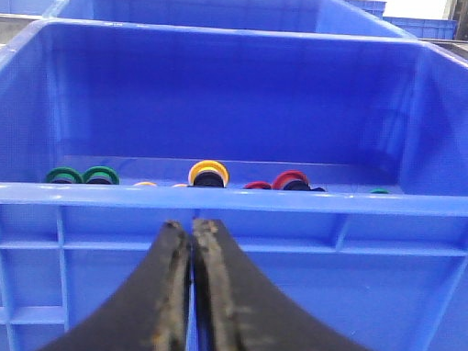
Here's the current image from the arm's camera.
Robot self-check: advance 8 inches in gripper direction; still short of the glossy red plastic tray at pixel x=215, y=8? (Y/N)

Glossy red plastic tray not found.

